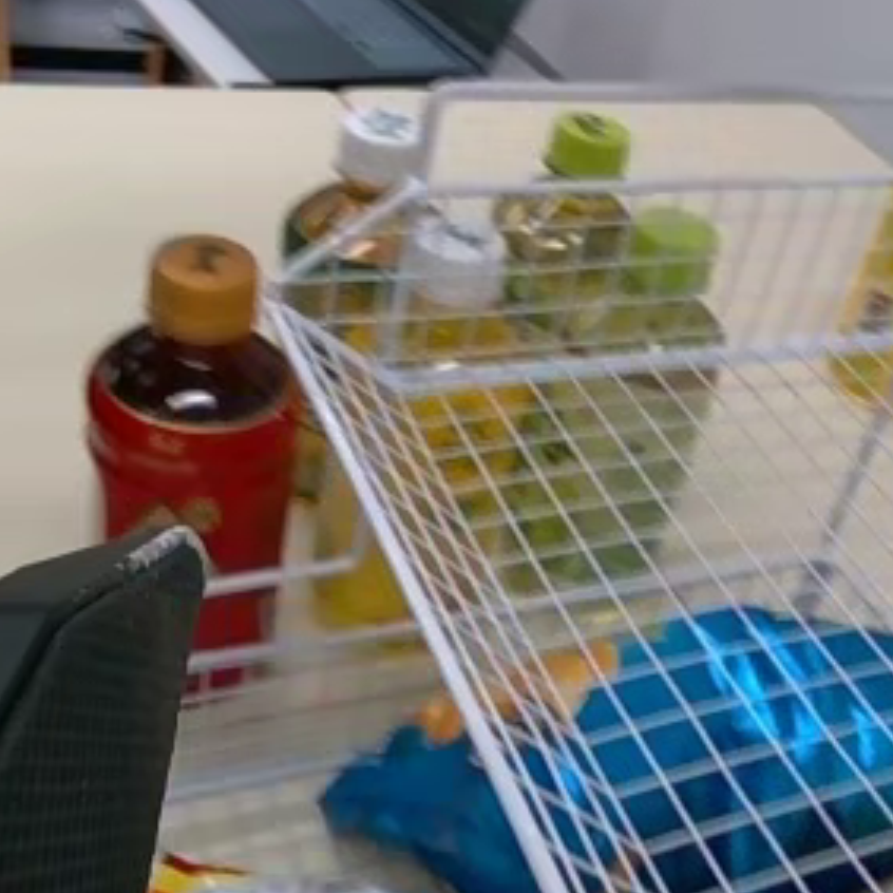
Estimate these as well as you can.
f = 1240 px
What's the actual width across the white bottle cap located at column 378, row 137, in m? 0.028 m.
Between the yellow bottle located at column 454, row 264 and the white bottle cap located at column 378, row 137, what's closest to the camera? The yellow bottle.
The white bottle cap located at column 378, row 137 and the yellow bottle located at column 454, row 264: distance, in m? 0.091 m.
